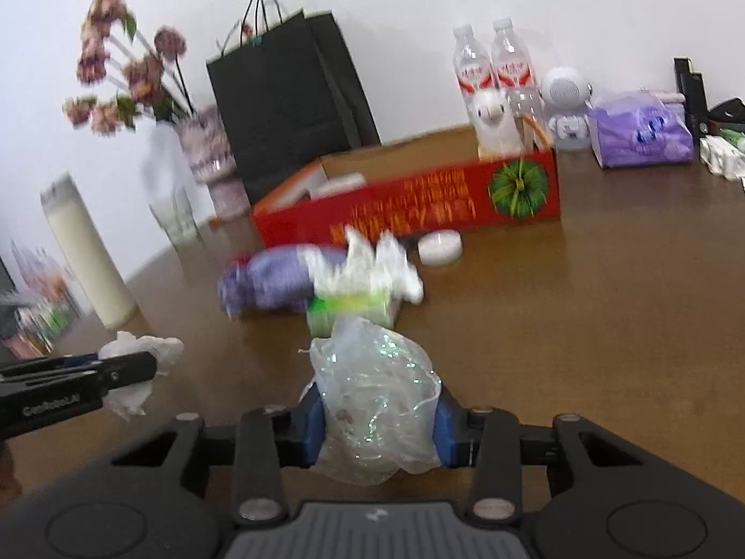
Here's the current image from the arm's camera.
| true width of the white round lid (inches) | 1.6 |
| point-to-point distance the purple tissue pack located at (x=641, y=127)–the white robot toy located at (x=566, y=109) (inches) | 5.7 |
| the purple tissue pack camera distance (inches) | 15.4 |
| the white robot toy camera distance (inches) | 20.1 |
